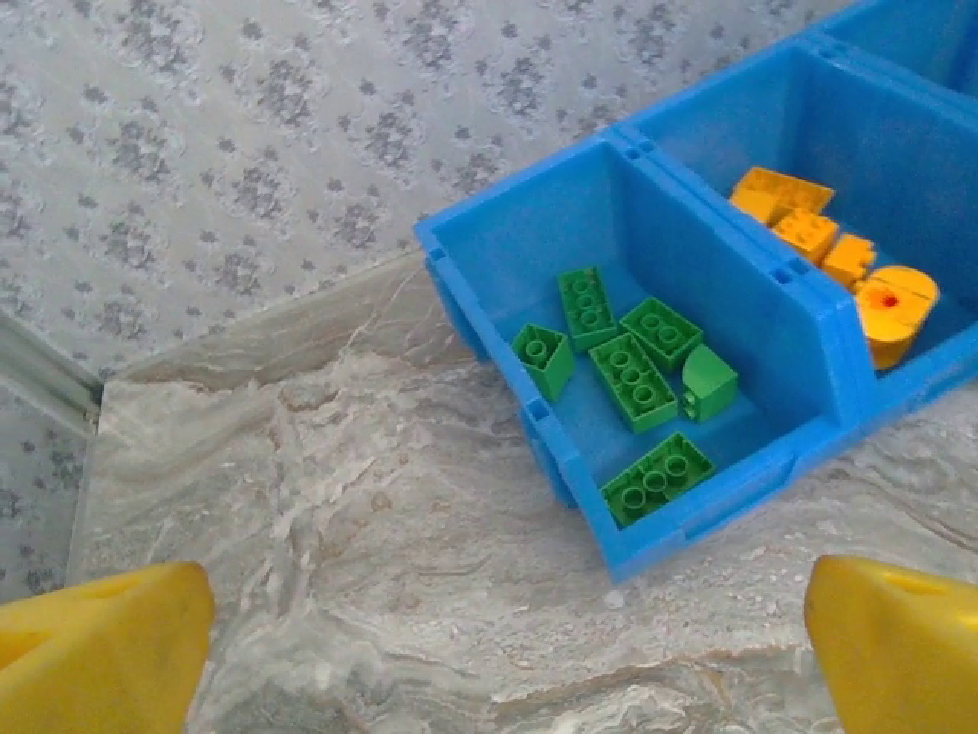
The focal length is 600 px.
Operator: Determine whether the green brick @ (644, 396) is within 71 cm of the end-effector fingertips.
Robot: yep
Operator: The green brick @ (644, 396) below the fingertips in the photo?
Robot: Nope.
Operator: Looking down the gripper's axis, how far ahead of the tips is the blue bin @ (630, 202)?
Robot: 35.1 cm along the approach axis.
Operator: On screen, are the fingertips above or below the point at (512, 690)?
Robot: In the photo, the fingertips are above the point at (512, 690).
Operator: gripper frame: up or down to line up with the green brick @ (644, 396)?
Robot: Move the gripper down.
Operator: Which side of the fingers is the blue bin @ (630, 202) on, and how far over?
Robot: Roughly 8.6 cm right.
